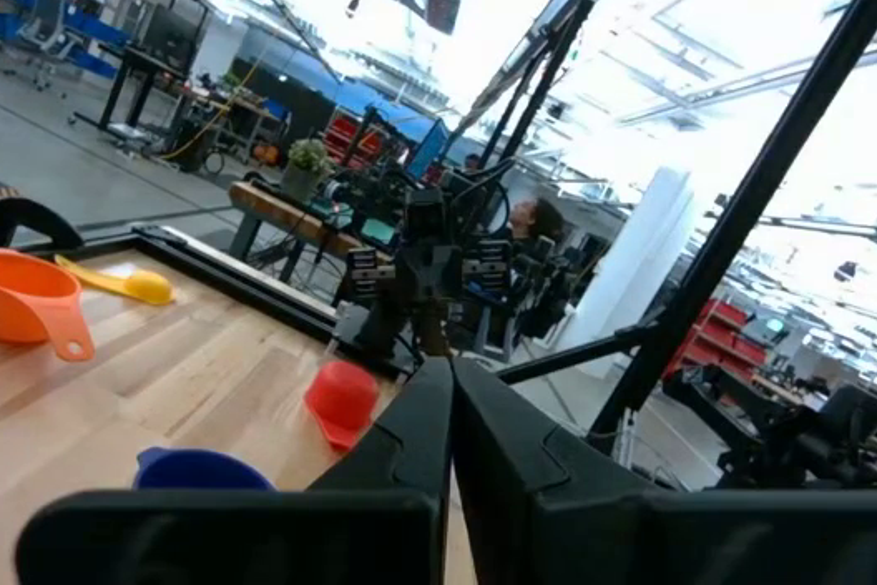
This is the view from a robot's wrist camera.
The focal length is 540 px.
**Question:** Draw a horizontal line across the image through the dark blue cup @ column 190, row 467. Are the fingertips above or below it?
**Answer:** In the image, the fingertips are above the dark blue cup @ column 190, row 467.

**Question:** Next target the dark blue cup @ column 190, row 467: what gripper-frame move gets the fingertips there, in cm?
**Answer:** 14.1 centimeters to the left, 15.5 centimeters down and 17.0 centimeters forward, gripper frame.

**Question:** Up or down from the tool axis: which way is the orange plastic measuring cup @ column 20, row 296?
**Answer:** In the gripper's own frame, pointing straight at the orange plastic measuring cup @ column 20, row 296 requires the gripper to move down.

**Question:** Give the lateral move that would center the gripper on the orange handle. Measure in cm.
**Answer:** Should be 27.7 centimeters to the left.

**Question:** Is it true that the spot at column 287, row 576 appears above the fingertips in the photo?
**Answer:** No.

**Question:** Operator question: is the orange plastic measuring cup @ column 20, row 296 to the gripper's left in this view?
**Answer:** Yes

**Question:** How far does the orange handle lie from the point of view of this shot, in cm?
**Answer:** Around 41.2 centimeters.

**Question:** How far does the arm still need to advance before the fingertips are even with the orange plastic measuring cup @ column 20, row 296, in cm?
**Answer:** Something like 28.0 centimeters.

